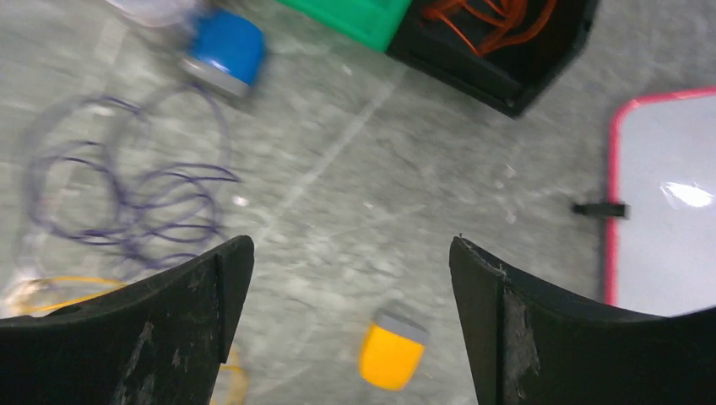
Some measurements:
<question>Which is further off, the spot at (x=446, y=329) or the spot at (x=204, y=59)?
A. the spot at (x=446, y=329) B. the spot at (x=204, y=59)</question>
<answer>A</answer>
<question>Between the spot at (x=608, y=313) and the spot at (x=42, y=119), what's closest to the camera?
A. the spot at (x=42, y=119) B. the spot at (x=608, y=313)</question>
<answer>B</answer>
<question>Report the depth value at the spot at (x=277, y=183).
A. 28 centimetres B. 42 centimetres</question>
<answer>A</answer>
